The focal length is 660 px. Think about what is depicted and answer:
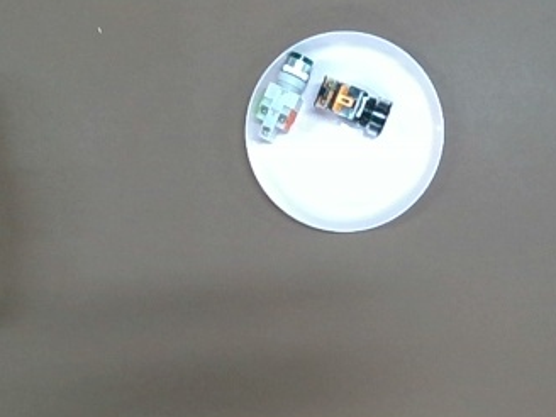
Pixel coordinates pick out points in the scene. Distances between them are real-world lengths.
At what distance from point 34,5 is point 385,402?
0.512 m

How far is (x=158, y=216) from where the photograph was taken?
2.159ft

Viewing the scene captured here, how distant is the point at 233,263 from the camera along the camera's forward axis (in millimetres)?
650

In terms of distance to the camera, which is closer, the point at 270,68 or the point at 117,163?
the point at 270,68

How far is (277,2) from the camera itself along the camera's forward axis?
2.073 feet

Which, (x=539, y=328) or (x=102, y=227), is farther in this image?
(x=102, y=227)

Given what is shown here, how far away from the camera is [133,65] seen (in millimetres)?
653

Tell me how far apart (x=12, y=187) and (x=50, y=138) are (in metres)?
0.062

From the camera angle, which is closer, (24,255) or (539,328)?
(539,328)

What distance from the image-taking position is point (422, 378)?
0.631 meters

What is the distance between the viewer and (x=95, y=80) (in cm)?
65.9

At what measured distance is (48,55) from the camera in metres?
0.663

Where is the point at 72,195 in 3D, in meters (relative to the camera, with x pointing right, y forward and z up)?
(-0.199, 0.668, 0.011)

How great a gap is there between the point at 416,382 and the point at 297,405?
12.1 centimetres

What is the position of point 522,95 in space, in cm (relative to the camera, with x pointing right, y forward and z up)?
(23.2, 60.4, 10.7)

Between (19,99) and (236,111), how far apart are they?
8.31 inches

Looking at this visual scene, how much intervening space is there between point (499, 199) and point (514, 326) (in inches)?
4.95

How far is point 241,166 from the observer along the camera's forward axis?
0.644 meters

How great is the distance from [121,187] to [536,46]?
0.419m

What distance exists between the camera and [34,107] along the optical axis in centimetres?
66.8

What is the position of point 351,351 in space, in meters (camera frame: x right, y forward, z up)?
(0.074, 0.639, -0.142)
